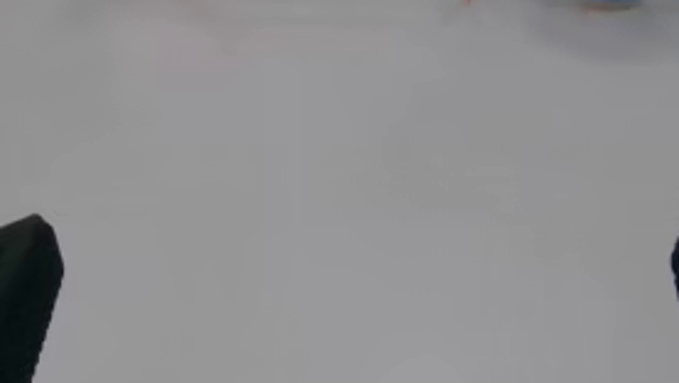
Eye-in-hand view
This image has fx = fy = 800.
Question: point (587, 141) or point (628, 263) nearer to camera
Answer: point (628, 263)

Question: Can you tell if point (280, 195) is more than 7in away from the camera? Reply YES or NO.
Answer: YES

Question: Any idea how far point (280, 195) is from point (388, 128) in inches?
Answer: 3.0in

